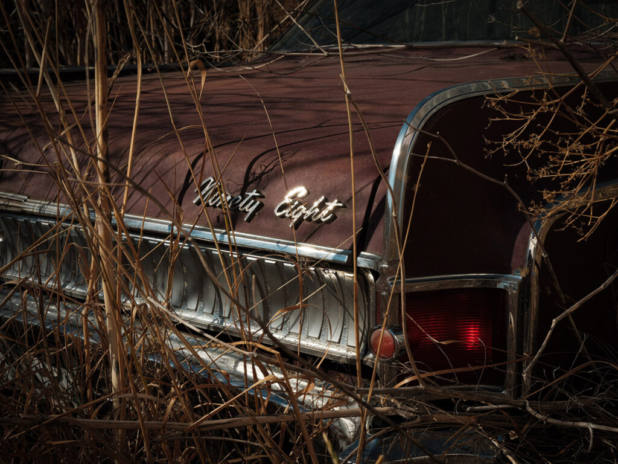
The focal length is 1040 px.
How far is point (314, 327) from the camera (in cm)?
193.7
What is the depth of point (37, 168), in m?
2.32
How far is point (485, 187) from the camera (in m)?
1.84
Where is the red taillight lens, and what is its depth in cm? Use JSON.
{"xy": [457, 330], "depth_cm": 182.8}
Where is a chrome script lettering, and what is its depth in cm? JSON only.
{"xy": [305, 210], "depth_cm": 187.5}
